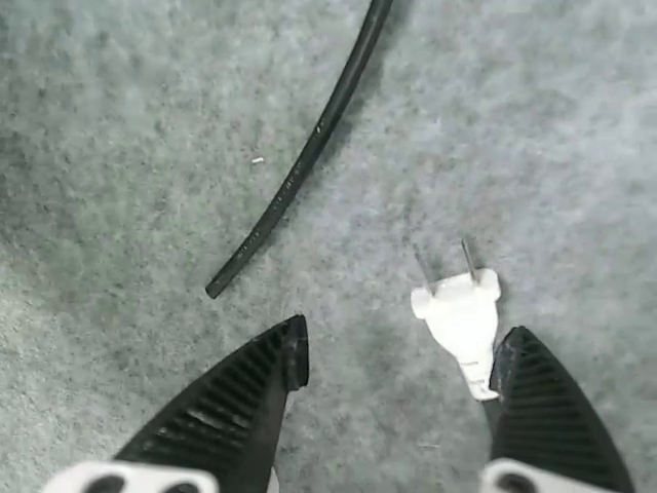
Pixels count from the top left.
Q: In this picture, how far from the camera is the surface at (622, 393) in mm? Roughly is fine.
A: 142
Q: Which would the camera see as farther away: the surface at (60, 406) or the surface at (134, 30)?
A: surface at (60, 406)
Q: how far away is the white two-prong plug located at (460, 314) from the camera in this shot
I need it in mm. Roughly is fine.
A: 138
Q: What's the range from the camera to the surface at (461, 357) in mm? Roughly is fine.
A: 143
